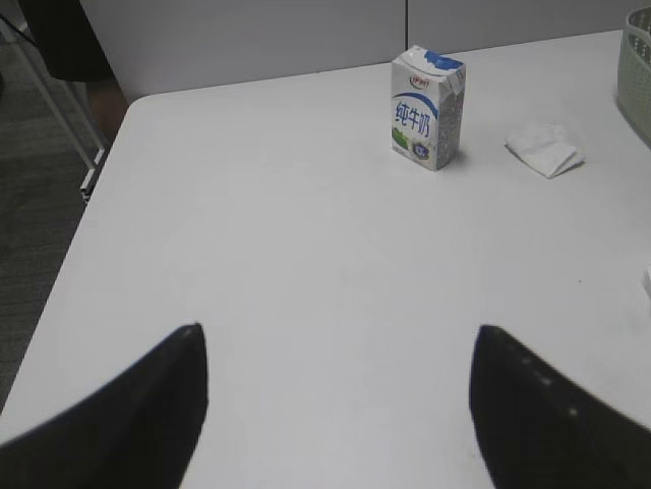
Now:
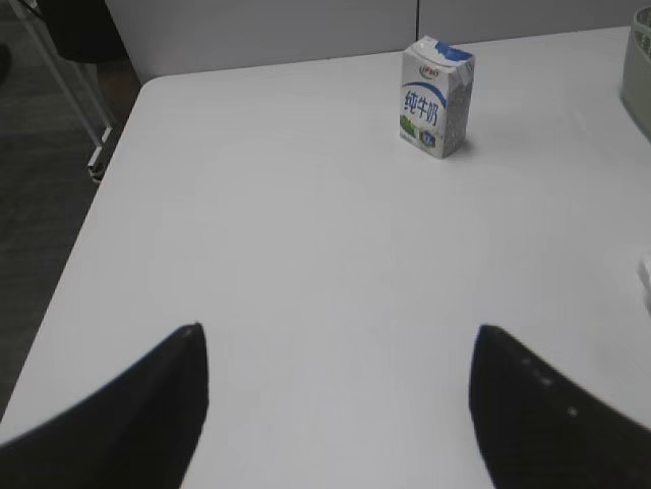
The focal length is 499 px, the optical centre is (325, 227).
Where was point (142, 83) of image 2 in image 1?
[130, 102]
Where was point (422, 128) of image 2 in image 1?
[415, 140]
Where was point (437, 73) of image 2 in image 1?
[428, 83]
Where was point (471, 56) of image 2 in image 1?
[461, 64]
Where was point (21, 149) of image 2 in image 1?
[14, 173]
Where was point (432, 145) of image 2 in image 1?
[425, 157]
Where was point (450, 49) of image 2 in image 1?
[440, 58]
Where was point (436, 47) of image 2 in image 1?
[426, 56]
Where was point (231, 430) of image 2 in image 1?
[221, 465]
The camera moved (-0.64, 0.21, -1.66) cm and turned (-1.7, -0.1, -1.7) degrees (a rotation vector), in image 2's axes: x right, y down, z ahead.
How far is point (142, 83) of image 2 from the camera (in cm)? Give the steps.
Same point in image 1: (130, 102)
Lens distortion: small
With the camera's turn undone = (130, 102) rotated by (1.7, 0.1, 1.7) degrees = (133, 80)
Disparity in x = 133 − 142 = -9 px, too small to triangulate
Depth by eye ≈ 68.8 cm
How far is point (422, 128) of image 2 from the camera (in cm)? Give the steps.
Same point in image 1: (415, 140)
Lens distortion: small
With the camera's turn undone = (415, 140) rotated by (1.7, 0.1, 1.7) degrees = (419, 127)
Disparity in x = 419 − 422 = -3 px, too small to triangulate
Depth by eye ≈ 51.9 cm
